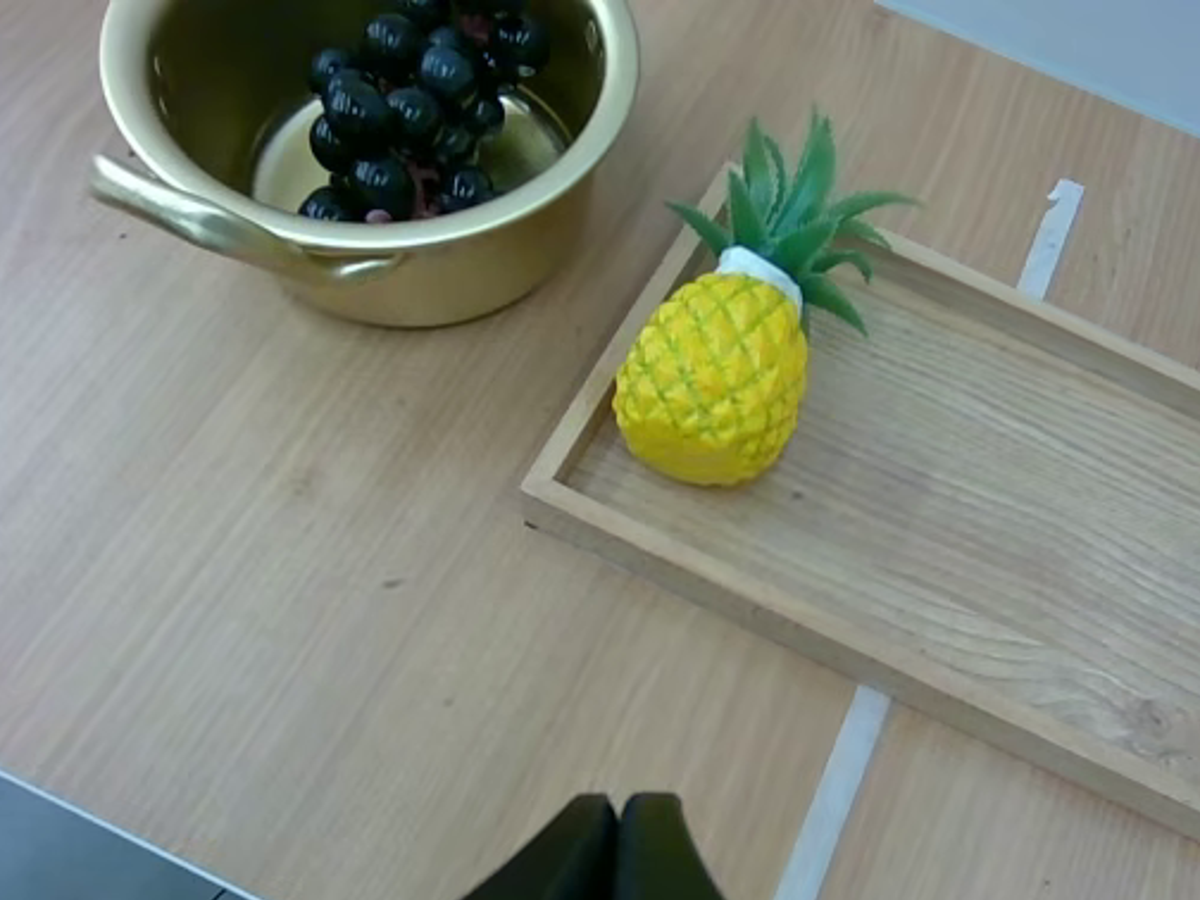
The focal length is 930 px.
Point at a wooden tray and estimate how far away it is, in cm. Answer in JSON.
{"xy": [1036, 529], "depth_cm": 33.1}
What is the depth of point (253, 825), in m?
0.276
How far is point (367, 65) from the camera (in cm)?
32.7
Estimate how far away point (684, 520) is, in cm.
31.7
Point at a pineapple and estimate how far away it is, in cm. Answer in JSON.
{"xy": [713, 375], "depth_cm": 27.1}
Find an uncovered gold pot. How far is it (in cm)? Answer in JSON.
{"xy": [210, 105], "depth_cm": 32.5}
